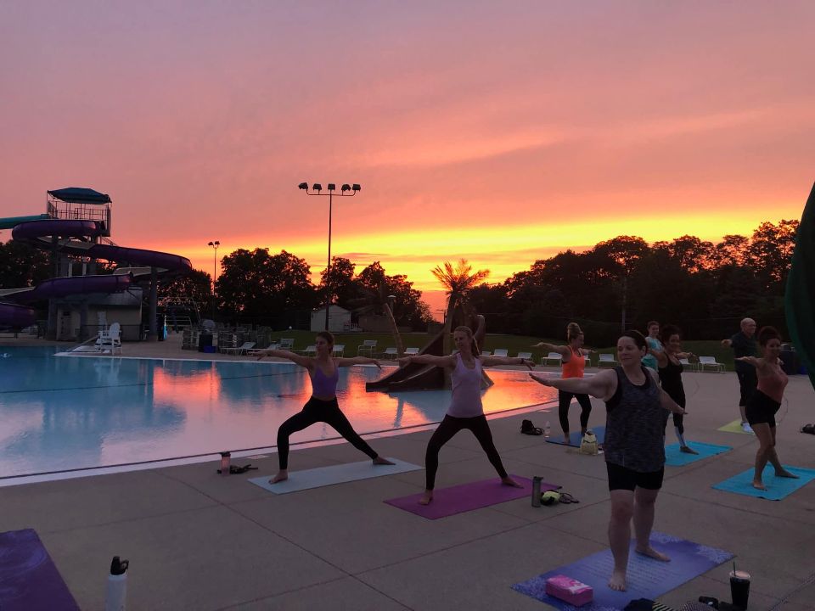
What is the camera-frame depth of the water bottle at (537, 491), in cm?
628.1
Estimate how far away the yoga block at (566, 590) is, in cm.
412.1
